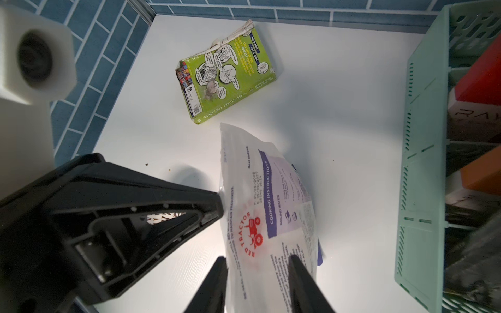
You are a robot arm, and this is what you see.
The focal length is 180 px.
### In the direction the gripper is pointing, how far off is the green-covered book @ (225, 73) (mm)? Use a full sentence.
In the gripper's forward direction, the gap from the tips to the green-covered book @ (225, 73) measures 335 mm.

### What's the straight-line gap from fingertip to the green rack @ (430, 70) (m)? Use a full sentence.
Measured at the fingertips, my distance to the green rack @ (430, 70) is 0.319 m.

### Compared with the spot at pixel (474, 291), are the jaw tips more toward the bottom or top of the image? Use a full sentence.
The jaw tips are closer to the top edge than the spot at pixel (474, 291).

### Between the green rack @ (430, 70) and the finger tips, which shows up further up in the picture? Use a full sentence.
In the picture, the green rack @ (430, 70) appears further up.

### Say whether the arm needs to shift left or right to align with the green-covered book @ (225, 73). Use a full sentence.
The green-covered book @ (225, 73) is positioned to the gripper's left.

